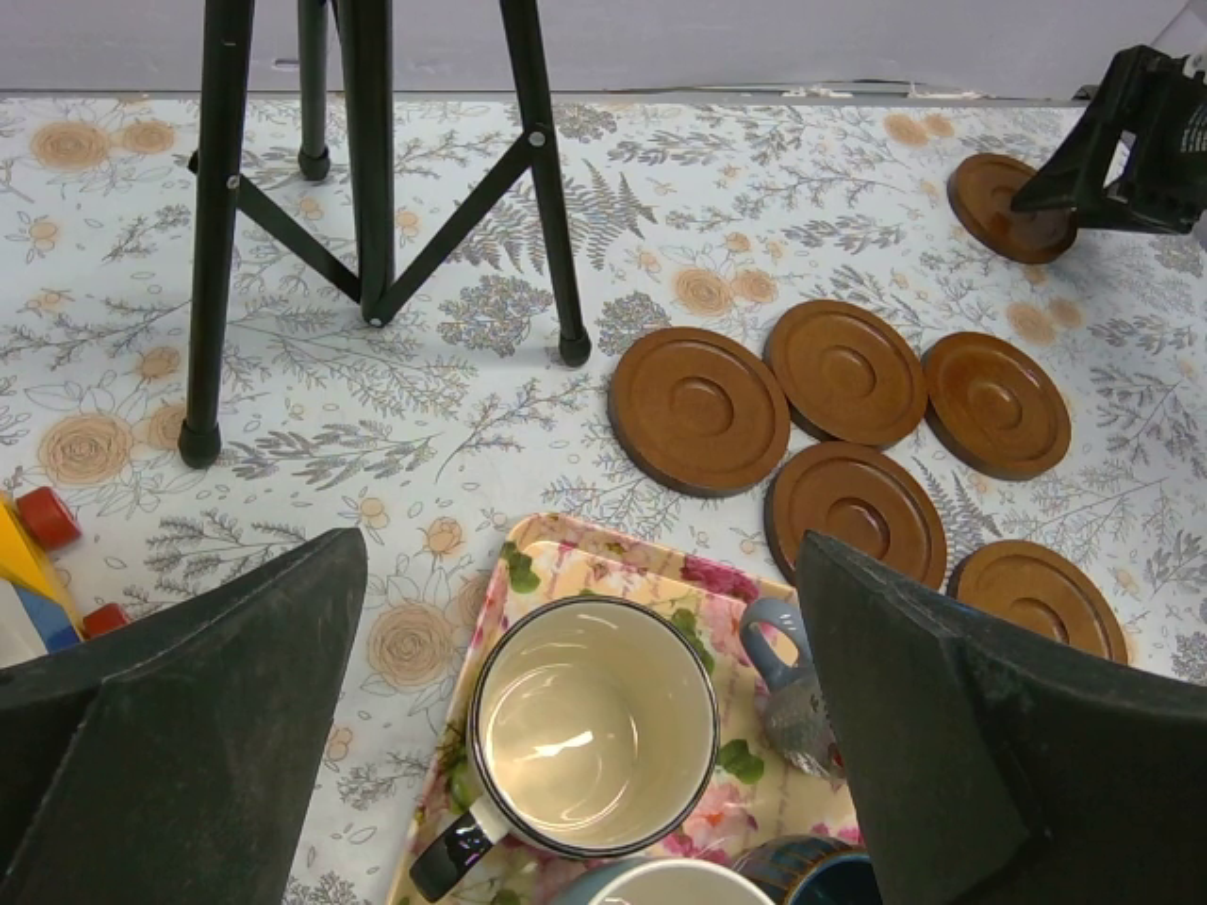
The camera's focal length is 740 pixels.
Would lifting the grey-blue cup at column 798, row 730 straight up in the picture leave it on the left side of the image? Return JSON.
Answer:
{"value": "no"}
Starting from the centre of the picture, which direction leads away from the grey-blue cup, right or left? Return JSON.
Answer:
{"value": "left"}
